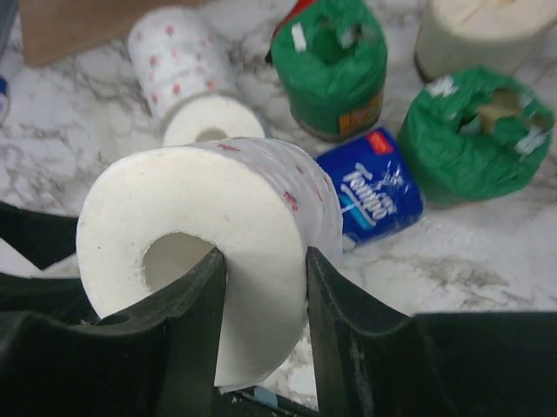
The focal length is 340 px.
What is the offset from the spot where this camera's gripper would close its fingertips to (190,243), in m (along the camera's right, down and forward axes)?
(-0.038, -0.004, 0.015)

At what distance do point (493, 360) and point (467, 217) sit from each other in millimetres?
404

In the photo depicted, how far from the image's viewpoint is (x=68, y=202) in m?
0.506

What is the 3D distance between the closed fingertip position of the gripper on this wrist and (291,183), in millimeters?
37

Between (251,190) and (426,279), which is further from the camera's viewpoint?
(426,279)

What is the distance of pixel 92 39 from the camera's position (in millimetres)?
516

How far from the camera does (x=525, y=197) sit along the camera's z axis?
37.5 centimetres

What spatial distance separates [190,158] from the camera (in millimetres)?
136

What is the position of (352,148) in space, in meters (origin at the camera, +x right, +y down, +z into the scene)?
(0.069, -0.059, 0.328)

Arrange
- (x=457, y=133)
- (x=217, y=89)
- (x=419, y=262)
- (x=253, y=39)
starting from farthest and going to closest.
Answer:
1. (x=253, y=39)
2. (x=419, y=262)
3. (x=217, y=89)
4. (x=457, y=133)

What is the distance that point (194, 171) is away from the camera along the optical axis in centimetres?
13.7

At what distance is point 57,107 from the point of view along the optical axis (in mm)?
529

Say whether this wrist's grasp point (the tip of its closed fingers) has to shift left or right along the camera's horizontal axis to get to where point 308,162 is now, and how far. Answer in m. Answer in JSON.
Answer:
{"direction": "right", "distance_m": 0.023}

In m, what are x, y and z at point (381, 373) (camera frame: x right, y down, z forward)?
(0.014, 0.023, 0.048)

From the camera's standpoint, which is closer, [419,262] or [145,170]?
[145,170]

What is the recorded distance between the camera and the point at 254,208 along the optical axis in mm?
137

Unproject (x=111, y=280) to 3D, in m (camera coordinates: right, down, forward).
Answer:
(-0.079, 0.033, 0.158)

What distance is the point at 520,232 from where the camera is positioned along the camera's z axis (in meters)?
0.372

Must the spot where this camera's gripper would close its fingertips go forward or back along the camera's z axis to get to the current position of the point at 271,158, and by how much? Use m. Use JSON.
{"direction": "forward", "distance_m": 0.022}

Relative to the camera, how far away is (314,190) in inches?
7.54

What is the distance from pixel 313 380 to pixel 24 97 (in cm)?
61.1

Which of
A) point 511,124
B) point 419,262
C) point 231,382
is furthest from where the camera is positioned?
point 419,262

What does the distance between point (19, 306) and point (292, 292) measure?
0.208 m

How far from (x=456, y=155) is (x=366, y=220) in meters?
0.093

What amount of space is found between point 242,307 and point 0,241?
1.860 feet

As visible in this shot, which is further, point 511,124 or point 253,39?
point 253,39

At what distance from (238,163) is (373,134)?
228mm
